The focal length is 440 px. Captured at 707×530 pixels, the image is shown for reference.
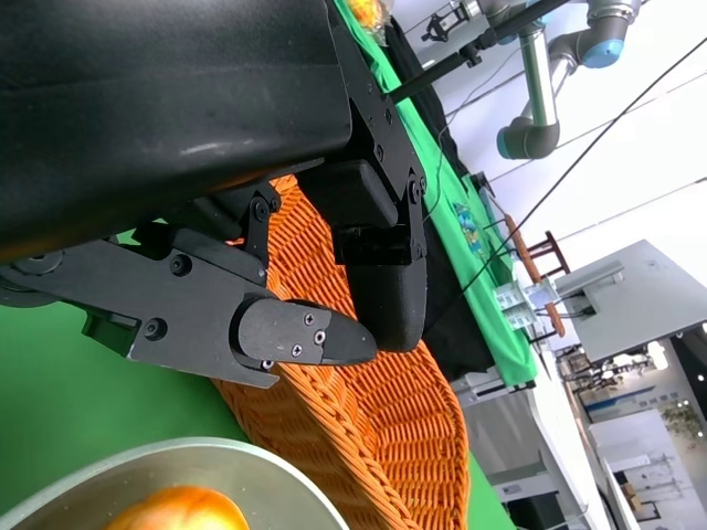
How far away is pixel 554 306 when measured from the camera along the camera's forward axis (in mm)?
956

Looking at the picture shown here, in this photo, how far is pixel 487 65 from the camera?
5.651 feet

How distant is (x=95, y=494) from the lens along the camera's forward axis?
4.80 inches

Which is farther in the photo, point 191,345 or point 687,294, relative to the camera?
point 687,294

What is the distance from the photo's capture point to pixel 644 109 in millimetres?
1692

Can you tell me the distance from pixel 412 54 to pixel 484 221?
53.1 centimetres

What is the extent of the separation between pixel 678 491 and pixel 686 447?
0.713 m

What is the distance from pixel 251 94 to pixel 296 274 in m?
0.332

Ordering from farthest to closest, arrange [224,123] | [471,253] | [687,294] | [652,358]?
[652,358] > [687,294] > [471,253] > [224,123]

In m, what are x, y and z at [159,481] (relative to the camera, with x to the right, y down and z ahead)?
(-0.069, 0.074, 0.147)

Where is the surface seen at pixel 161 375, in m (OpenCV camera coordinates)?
(-0.118, 0.066, 0.256)

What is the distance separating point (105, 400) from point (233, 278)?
6.71 inches

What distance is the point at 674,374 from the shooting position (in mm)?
5114

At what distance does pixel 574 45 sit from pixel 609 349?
1.006 metres

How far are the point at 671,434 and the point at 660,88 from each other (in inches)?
212.45

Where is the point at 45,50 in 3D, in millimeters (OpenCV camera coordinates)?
(-34, -23, 46)

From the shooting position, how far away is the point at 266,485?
0.183 metres

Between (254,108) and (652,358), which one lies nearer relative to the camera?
(254,108)

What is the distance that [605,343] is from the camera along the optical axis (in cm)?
120.0

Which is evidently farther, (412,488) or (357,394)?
(357,394)

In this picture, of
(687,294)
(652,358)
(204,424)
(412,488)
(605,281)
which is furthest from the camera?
(652,358)

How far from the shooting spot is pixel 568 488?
3.520 ft

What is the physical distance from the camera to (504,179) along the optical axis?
6.354 ft
